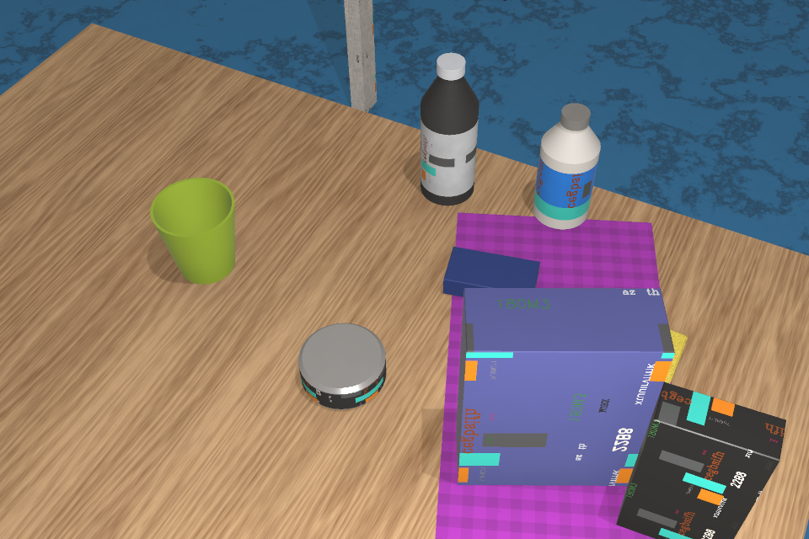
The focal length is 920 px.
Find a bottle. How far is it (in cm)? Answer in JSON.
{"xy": [566, 170], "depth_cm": 98.0}
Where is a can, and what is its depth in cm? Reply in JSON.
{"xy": [342, 365], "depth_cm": 88.5}
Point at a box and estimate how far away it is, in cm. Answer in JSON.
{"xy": [558, 383], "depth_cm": 71.2}
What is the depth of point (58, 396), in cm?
90.8
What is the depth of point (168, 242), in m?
0.94
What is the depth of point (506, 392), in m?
0.72
